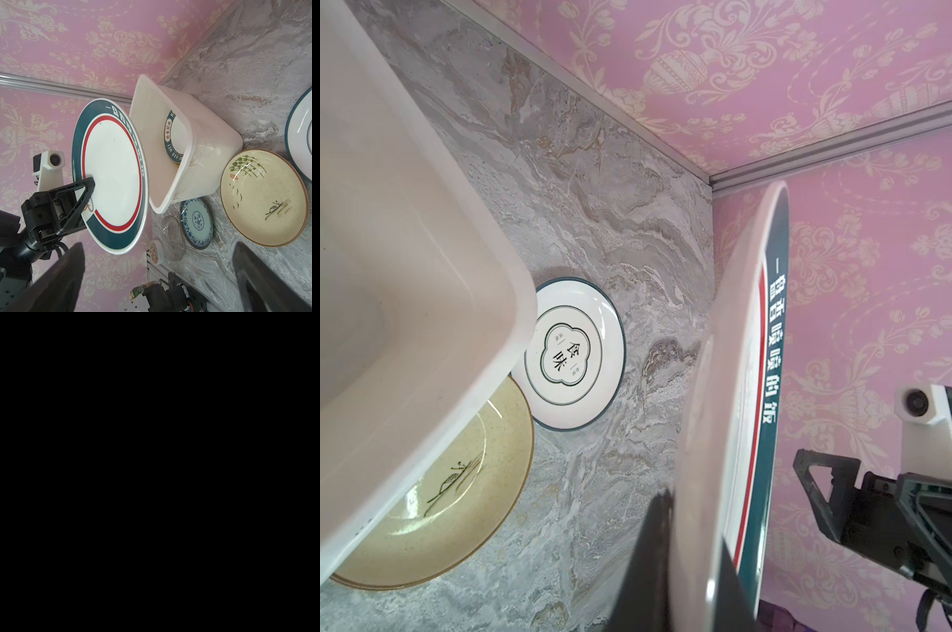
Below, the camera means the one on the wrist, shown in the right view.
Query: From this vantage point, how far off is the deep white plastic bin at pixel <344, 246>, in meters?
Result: approximately 0.314 meters
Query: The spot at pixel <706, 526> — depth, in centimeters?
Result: approximately 6.8 centimeters
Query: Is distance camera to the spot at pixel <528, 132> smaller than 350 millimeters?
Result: no
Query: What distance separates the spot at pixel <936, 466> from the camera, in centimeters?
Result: approximately 23.9 centimeters
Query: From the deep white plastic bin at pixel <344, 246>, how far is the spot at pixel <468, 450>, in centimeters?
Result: approximately 19.8 centimeters
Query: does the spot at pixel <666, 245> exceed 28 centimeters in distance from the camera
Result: yes
